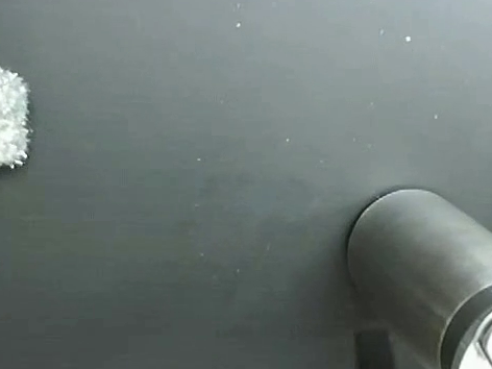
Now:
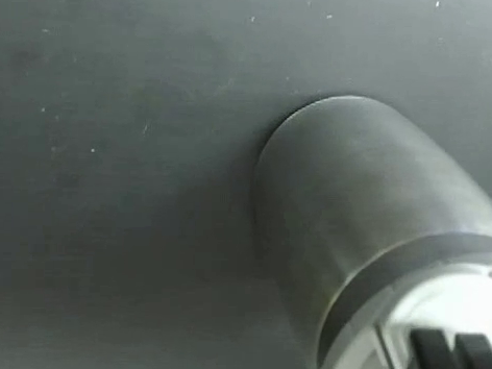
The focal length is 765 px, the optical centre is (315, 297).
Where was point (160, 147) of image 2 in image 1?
[280, 255]
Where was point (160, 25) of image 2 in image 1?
[264, 181]
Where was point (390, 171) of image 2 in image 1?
[447, 249]
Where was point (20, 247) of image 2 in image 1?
[204, 344]
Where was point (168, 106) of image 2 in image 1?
[280, 229]
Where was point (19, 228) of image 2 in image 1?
[201, 332]
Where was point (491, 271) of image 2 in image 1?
out of view
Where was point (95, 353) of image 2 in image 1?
out of view
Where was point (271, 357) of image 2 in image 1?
out of view
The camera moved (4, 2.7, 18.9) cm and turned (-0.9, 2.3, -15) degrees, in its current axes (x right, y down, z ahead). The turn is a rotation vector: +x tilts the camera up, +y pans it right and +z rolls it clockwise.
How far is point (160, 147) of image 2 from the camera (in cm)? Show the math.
Match in image 1: (280, 255)
Lens distortion: small
Corrected for the turn = (280, 255) rotated by (0.9, -2.3, 15) degrees = (263, 231)
Parallax in x = 263 - 160 = 103 px
Pixels from centre = 263 - 315 = -52 px
Depth = (focal length · move right - pixels from centre · move ahead) / parallax = (765 · 4 - (-52) · 18.9) / 103 = (3060 - (-982.8)) / 103 = 4042.8 / 103 = 39.3 cm
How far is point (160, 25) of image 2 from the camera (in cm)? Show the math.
Match in image 1: (264, 181)
Lens distortion: small
Corrected for the turn = (264, 181) rotated by (0.9, -2.3, 15) degrees = (267, 155)
Parallax in y = 155 - 25 = 130 px
Pixels from centre = 155 - 297 = -142 px
Depth = (focal length · move down - pixels from centre · move ahead) / parallax = (765 · 2.7 - (-142) · 18.9) / 130 = (2065.5 - (-2683.8)) / 130 = 4749.3 / 130 = 36.5 cm
